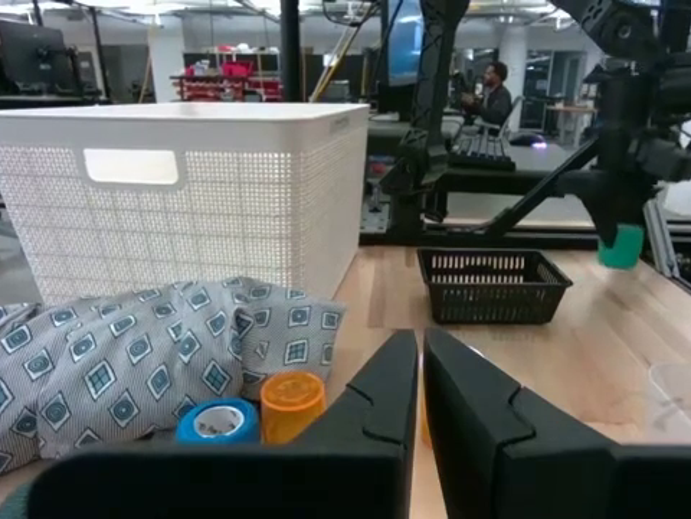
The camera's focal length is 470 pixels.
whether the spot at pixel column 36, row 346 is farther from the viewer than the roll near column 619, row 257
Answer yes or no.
No.
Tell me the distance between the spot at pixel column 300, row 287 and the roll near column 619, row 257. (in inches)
Estimated: 17 in.
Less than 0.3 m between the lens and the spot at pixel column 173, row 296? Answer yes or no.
No.
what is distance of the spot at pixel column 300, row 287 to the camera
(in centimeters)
It's 43 cm away.
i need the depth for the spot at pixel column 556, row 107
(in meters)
Looks like 4.04 m.
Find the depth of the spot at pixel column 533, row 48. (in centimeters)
390 cm.
